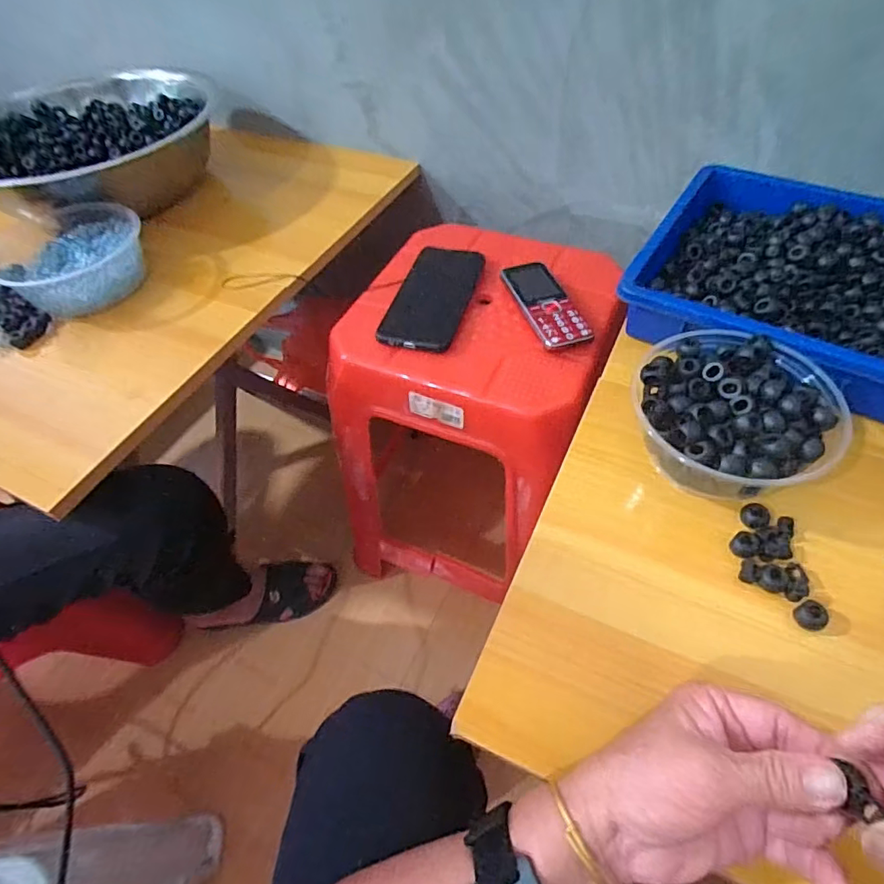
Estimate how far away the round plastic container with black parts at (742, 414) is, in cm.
37.2
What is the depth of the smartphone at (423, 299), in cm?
56.5
